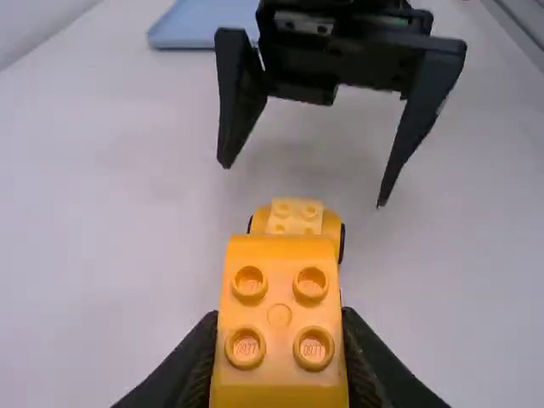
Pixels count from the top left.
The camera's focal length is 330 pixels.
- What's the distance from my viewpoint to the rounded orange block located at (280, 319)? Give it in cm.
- 8 centimetres
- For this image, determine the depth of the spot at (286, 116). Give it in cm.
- 34 centimetres
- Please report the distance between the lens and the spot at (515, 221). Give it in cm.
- 24 centimetres
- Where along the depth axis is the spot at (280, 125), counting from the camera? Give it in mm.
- 329 millimetres
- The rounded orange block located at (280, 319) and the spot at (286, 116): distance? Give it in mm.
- 282 millimetres
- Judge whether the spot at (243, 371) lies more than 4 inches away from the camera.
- no
